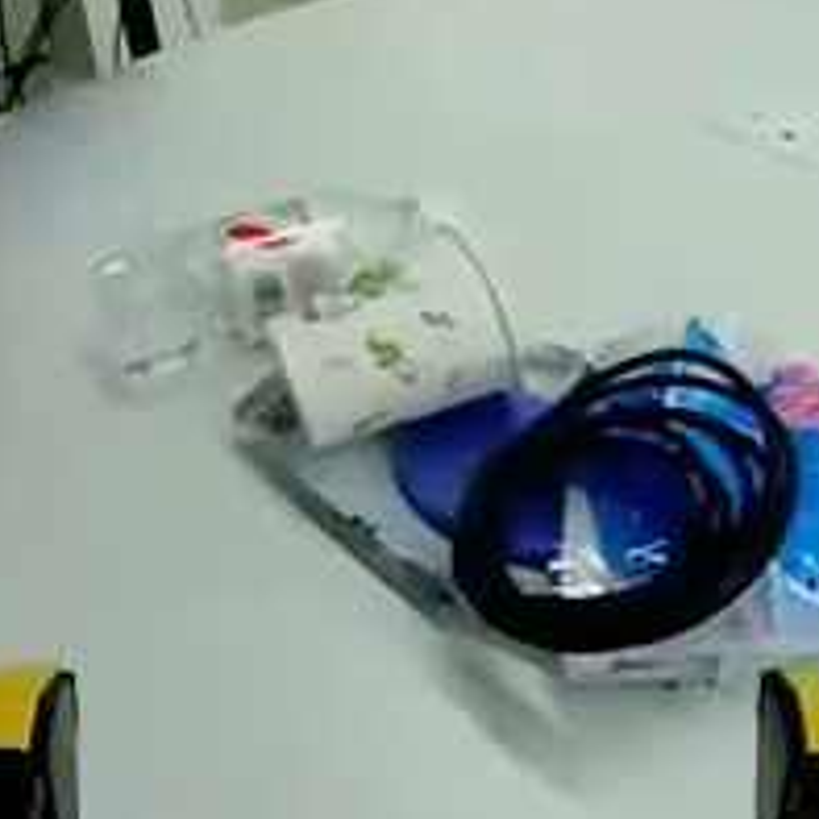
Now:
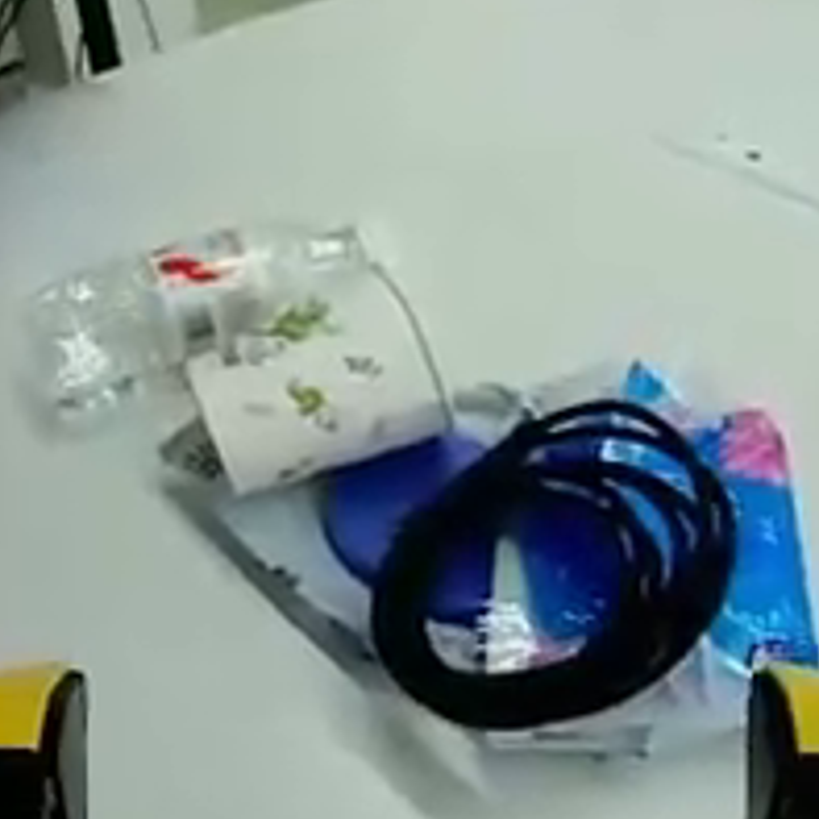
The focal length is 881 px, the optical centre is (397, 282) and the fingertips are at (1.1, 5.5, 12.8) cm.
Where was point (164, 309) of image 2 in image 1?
[234, 274]
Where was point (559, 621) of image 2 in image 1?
[630, 559]
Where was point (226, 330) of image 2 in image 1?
[297, 292]
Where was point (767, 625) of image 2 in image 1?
out of view
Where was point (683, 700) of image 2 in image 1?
[752, 626]
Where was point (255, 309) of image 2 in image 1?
[324, 272]
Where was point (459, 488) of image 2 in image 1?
[527, 439]
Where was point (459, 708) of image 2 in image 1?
[536, 639]
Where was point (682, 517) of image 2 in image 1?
[748, 458]
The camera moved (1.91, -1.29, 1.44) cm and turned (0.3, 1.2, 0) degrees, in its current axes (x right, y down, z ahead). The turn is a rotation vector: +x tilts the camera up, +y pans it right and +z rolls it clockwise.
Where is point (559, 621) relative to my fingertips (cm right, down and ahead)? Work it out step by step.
Same point in image 1: (630, 559)
Lens distortion: too large to triangulate
Depth ≈ 25.6 cm
Right of the camera ≈ 5.0 cm
Down from the camera ≈ 10.5 cm
Offset = (right, down, depth) - fingertips = (5.0, 10.5, 25.6) - (1.1, 5.5, 12.8) = (3.9, 5.0, 12.8) cm
Would closing now pinch that exact spot? no
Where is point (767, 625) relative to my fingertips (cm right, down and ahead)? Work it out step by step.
Same point in image 1: out of view, so can't triangulate
Depth ≈ 23.5 cm
Right of the camera ≈ 11.2 cm
Down from the camera ≈ 10.4 cm
Offset = (right, down, depth) - fingertips = (11.2, 10.4, 23.5) - (1.1, 5.5, 12.8) = (10.1, 4.9, 10.7) cm
Would closing now pinch that exact spot? no
